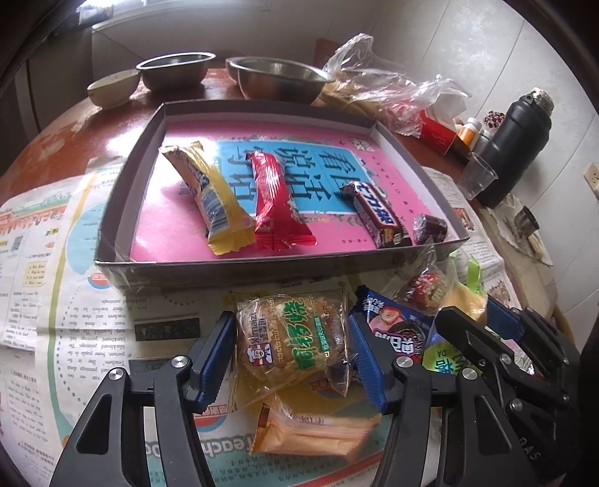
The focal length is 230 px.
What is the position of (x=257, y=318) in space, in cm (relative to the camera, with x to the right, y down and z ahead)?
(-1.7, 2.9, 10.4)

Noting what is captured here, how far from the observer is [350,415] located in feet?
0.383

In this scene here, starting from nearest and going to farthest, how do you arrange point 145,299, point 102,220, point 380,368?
1. point 380,368
2. point 102,220
3. point 145,299

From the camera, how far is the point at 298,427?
88mm

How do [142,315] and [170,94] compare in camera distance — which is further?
[170,94]

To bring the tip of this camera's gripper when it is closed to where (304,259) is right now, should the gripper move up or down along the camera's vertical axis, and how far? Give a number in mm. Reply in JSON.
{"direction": "up", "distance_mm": 33}

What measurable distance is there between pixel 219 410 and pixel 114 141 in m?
0.326

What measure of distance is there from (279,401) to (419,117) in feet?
1.616

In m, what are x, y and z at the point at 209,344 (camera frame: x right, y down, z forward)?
(-0.036, 0.037, 0.087)

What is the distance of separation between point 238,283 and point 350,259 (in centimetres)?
7.2

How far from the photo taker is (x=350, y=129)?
297 mm

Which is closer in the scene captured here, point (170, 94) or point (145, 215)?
point (145, 215)

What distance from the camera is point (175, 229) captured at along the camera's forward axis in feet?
0.483

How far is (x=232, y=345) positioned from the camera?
10.4cm

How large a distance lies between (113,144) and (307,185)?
258 millimetres

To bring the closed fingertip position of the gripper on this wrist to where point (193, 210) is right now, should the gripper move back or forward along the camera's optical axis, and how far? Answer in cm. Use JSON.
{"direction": "forward", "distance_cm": 2.9}

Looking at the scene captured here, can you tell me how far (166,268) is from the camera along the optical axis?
10.5cm

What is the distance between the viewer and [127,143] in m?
0.207

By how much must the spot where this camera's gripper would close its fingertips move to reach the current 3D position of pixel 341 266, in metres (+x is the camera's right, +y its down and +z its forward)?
(0.031, -0.028, 0.021)

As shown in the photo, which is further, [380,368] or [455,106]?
[455,106]

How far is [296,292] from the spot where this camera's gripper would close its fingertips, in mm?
28

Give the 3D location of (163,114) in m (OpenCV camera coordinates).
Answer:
(-0.156, -0.169, 0.202)

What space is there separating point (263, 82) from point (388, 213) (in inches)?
9.97

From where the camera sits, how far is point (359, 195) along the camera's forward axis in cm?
19.0

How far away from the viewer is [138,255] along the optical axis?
0.128m

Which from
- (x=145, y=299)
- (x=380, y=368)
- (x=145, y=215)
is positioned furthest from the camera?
(x=145, y=215)

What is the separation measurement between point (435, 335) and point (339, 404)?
74mm
